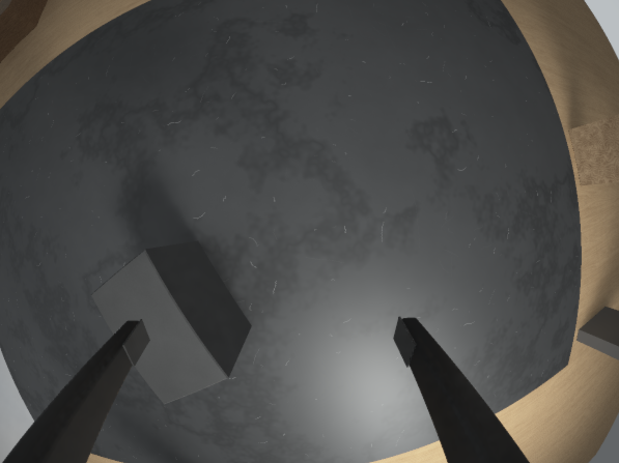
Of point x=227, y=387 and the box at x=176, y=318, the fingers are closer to the box.
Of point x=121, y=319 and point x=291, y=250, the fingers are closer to point x=121, y=319.
